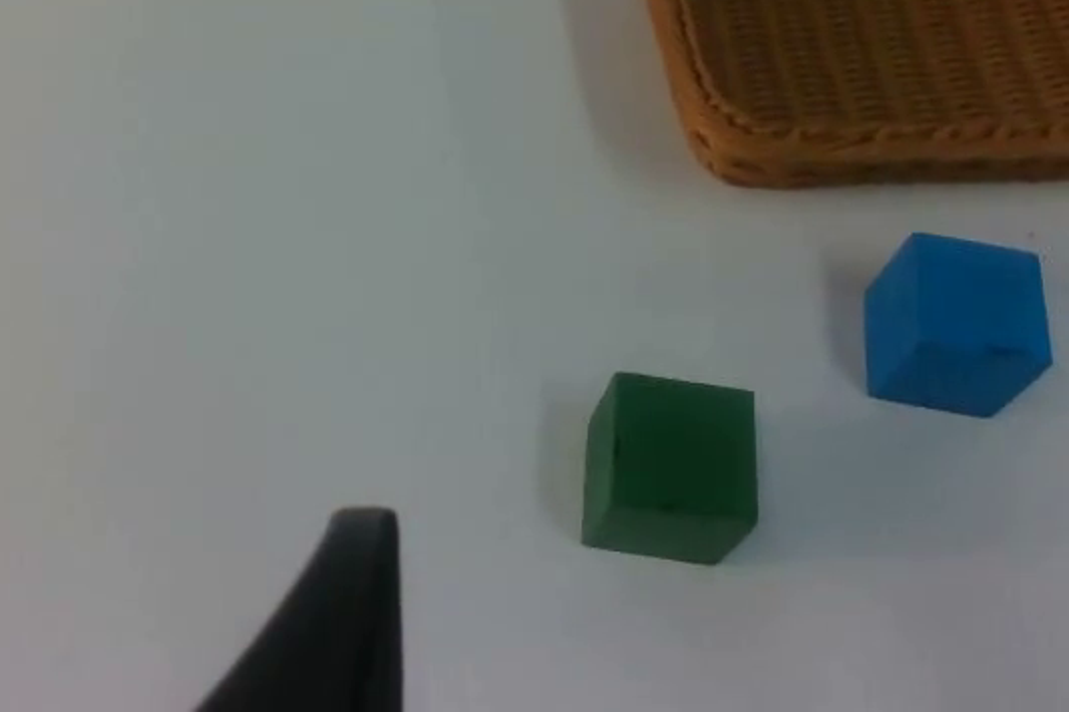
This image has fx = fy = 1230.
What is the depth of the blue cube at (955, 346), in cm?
48.3
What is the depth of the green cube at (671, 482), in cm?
44.3
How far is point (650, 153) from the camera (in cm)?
54.3
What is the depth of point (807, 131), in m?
0.474
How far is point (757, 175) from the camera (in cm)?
52.5
